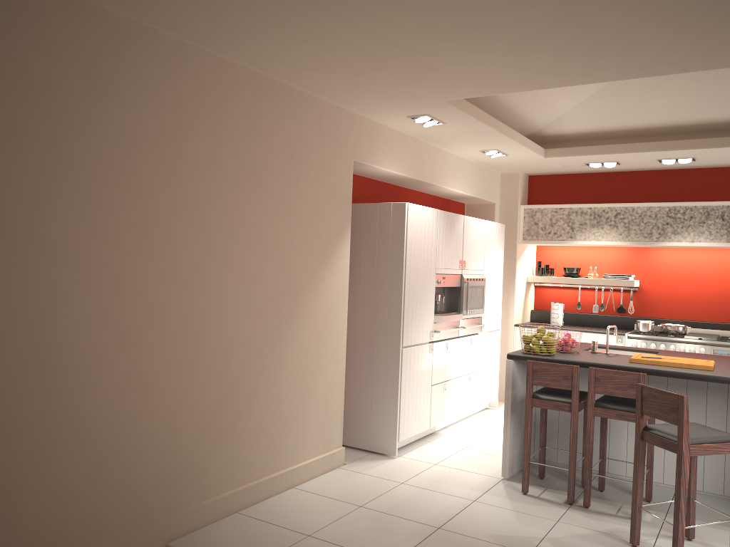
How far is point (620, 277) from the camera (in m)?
8.135
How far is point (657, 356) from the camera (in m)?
4.900
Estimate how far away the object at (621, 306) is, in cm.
830.3
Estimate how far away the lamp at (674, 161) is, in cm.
697.5
